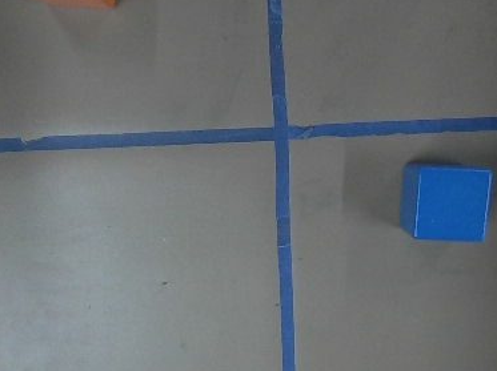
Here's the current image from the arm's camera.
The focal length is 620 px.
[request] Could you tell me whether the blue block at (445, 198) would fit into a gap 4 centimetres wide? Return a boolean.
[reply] False
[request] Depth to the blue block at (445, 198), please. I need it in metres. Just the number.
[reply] 0.415
